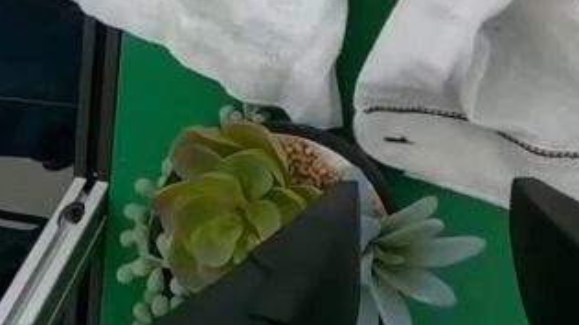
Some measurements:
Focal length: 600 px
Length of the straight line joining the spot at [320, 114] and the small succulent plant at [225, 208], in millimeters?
68 millimeters
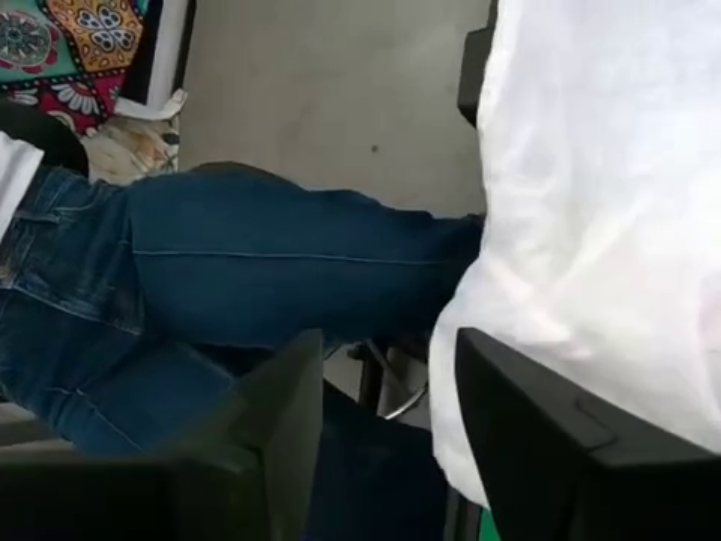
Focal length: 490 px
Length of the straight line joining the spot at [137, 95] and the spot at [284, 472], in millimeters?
2016 millimeters
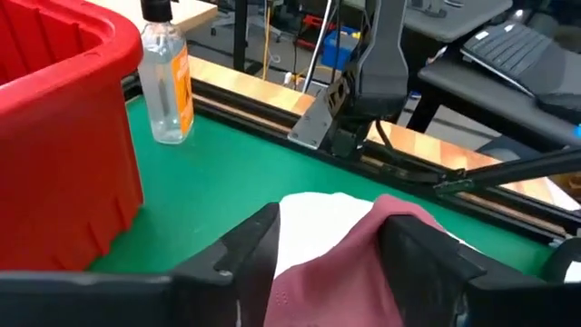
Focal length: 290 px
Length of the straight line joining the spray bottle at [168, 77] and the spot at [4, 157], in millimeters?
225 millimeters
